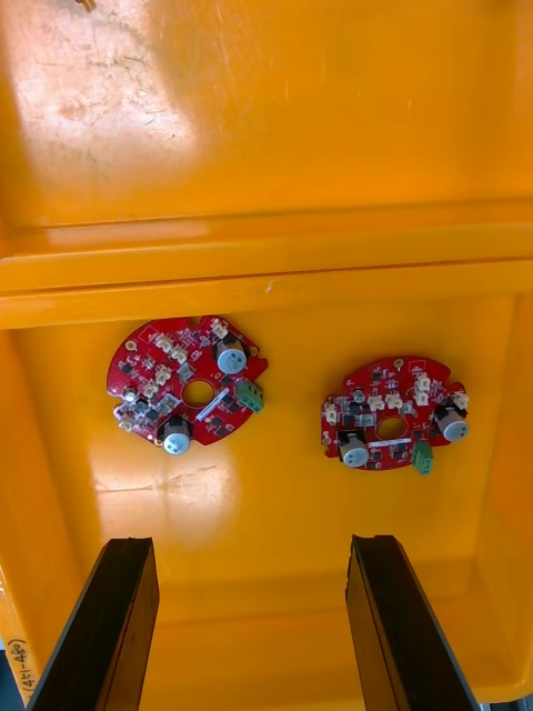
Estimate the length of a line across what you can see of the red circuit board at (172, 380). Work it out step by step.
Physical span ≈ 8.6 cm
Endpoints: (108, 380), (253, 380)
Apparent span = 253 − 108 = 145 px
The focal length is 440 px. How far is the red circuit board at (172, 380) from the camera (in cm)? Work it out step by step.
Depth = focal length × physical span / apparent span = 440 × 8.6 / 145 = 26.1 cm
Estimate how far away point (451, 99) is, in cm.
22.3
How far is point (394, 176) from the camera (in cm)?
23.4
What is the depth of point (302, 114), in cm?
22.2
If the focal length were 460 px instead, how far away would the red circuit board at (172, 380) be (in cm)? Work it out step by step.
Depth = focal length × physical span / apparent span = 460 × 8.6 / 145 = 27.3 cm
